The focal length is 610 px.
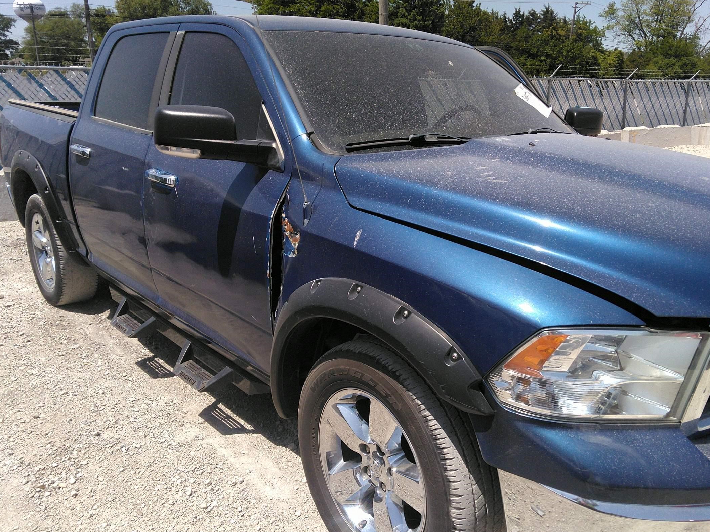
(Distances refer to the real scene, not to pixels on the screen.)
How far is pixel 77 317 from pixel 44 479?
2.10m

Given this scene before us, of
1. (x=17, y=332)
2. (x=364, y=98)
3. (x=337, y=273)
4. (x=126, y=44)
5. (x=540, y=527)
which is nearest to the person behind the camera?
(x=540, y=527)

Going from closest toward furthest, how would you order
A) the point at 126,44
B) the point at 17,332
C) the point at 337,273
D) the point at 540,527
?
the point at 540,527 → the point at 337,273 → the point at 126,44 → the point at 17,332

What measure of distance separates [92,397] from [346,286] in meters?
2.32

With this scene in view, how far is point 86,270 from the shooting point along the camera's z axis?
179 inches

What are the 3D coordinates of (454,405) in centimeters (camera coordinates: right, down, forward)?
(27, 37, 161)

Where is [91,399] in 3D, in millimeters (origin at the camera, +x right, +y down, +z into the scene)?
(-1500, 763, 3548)

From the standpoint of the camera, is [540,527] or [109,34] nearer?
[540,527]

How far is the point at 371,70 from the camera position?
105 inches

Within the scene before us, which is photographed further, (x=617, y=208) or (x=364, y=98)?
(x=364, y=98)

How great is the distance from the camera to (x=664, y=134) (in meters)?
17.2

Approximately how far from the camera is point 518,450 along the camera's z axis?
1.50 m

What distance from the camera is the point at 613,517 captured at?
1.41 m

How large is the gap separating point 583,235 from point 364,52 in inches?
62.9

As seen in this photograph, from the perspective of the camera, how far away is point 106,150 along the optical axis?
345 cm

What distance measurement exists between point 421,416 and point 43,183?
11.6 ft

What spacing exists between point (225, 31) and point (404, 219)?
58.3 inches

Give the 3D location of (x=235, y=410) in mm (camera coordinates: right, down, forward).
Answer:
(-659, 801, 3391)

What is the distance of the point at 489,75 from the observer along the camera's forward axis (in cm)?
316

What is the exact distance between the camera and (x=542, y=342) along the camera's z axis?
1.48 meters

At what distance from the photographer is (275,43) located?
260 cm

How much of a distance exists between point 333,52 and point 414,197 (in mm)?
1113

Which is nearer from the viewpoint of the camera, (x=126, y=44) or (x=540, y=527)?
(x=540, y=527)
